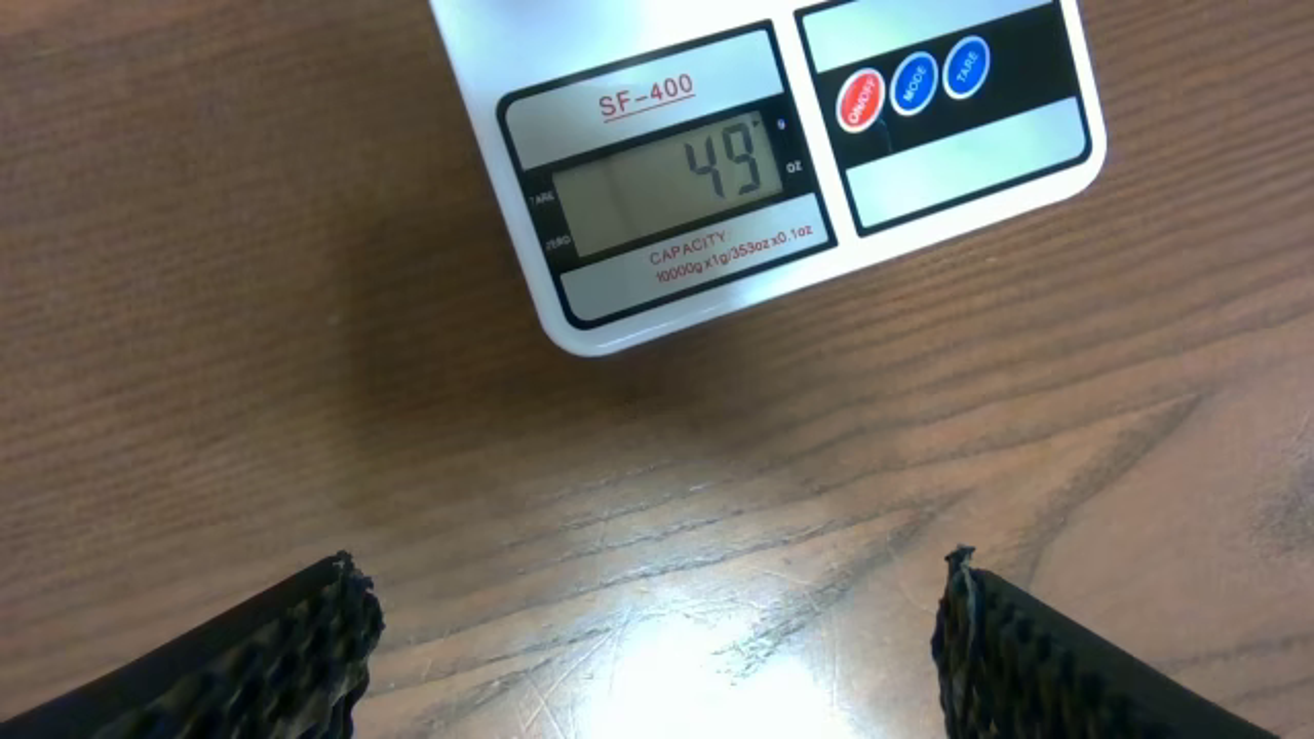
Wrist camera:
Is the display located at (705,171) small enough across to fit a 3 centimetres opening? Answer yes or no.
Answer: yes
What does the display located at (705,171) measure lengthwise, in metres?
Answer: 0.051 metres
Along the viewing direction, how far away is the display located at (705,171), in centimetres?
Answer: 15.4 centimetres
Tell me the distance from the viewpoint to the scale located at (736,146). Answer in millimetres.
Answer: 154 millimetres
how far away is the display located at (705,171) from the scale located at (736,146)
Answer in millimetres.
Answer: 9 millimetres
